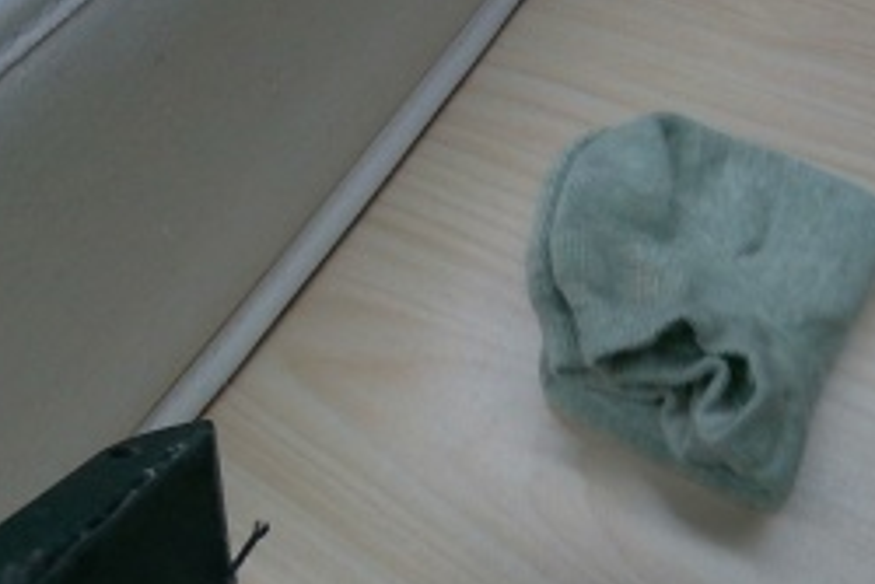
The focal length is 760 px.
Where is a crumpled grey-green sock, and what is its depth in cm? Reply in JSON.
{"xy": [701, 319], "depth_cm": 16.1}
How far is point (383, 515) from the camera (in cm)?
19.2
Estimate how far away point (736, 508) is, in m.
0.180
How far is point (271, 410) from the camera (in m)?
0.209
